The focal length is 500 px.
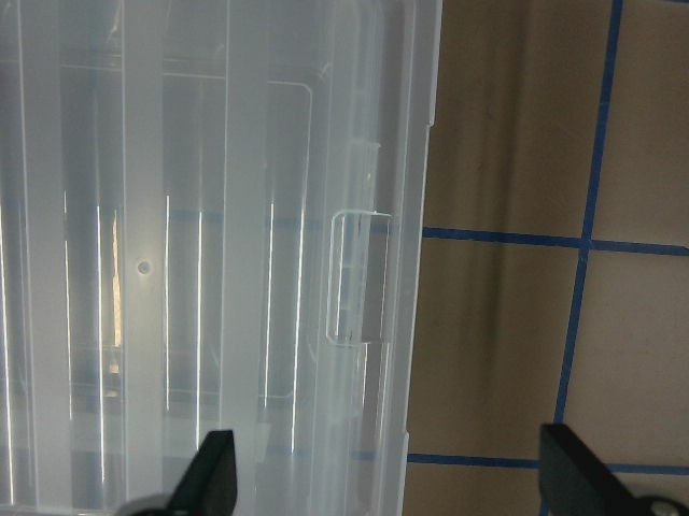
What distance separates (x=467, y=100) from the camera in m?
0.471

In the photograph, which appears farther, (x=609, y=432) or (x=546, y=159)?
(x=609, y=432)

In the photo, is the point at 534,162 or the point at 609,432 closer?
the point at 534,162

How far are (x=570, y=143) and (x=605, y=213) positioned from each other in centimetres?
7.8

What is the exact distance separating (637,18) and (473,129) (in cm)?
18.3

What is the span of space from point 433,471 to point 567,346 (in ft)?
0.628

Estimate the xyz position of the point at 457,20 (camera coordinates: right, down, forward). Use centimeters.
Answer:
(10.1, -21.8, 46.0)

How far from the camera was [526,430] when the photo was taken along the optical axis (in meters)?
0.525

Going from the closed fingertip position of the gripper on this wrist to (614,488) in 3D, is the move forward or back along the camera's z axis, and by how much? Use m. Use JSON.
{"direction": "back", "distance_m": 0.050}

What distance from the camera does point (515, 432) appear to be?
525mm

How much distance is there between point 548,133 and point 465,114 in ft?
0.271

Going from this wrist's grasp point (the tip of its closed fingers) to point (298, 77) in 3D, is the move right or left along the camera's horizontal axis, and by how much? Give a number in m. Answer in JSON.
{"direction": "left", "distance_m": 0.052}

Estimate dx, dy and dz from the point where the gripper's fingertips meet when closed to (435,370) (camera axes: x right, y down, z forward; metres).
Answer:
(0.079, 0.057, 0.351)

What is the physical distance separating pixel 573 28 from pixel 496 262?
0.230m

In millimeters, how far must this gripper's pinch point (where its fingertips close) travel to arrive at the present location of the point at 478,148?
375

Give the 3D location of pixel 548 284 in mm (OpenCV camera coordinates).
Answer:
(202, 26, 501)

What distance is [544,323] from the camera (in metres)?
0.507

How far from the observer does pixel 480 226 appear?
0.490 m

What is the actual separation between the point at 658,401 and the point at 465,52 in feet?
1.346

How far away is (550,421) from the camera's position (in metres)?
0.524

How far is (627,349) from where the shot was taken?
1.688 ft

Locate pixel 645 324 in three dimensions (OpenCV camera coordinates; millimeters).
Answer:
(305, 68, 511)

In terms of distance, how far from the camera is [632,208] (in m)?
0.492

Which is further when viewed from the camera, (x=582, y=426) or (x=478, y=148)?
(x=582, y=426)

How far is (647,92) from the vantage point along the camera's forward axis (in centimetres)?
47.6
